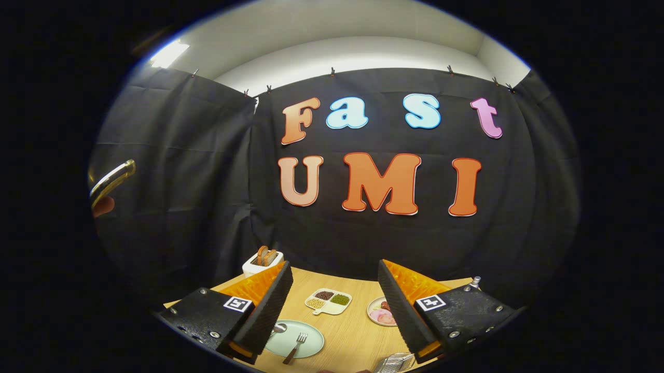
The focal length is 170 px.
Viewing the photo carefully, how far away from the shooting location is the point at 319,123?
865 mm

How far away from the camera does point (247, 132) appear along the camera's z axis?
1.002 m

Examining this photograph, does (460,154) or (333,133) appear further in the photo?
(333,133)

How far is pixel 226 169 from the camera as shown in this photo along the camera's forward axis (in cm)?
88.8

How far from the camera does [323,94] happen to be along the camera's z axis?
0.848m

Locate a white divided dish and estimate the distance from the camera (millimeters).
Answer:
[328, 301], 538 millimeters

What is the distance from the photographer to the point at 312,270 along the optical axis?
961mm

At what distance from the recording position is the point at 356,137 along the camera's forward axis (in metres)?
0.797

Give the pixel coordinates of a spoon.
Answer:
(277, 328)

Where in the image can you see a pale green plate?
(310, 342)

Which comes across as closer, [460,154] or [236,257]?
[460,154]

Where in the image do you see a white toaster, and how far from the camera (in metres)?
(261, 262), 0.561 metres

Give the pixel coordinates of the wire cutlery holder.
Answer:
[394, 362]

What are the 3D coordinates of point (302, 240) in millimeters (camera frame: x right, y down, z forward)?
(-205, 326, 966)

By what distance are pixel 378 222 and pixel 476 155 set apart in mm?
624

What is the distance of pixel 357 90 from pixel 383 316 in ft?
3.948

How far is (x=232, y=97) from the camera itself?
2.808 feet

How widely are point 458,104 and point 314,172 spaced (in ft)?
2.933

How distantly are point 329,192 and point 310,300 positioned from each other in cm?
59.6

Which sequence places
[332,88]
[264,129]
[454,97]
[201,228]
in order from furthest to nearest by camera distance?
[264,129]
[332,88]
[201,228]
[454,97]

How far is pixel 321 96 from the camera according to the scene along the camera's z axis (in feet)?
2.798

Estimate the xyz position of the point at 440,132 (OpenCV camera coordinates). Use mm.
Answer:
(484, -326, 640)
